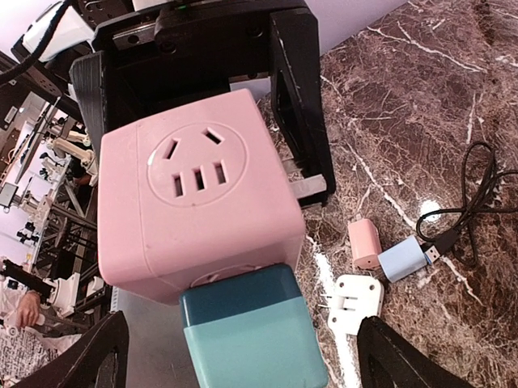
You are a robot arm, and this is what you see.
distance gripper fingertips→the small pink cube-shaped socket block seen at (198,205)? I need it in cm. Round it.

5

